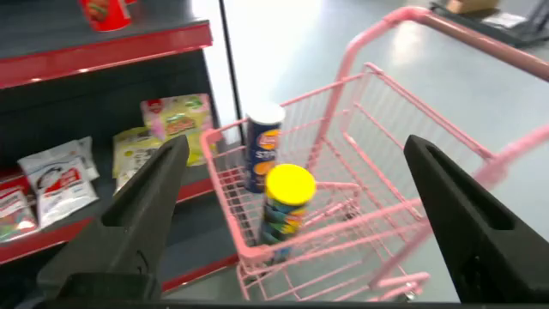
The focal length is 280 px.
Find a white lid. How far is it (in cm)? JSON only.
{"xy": [266, 114], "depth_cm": 50.6}
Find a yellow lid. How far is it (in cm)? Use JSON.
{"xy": [290, 184], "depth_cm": 38.3}
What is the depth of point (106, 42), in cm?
46.6
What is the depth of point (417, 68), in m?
2.120
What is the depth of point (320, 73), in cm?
209.3
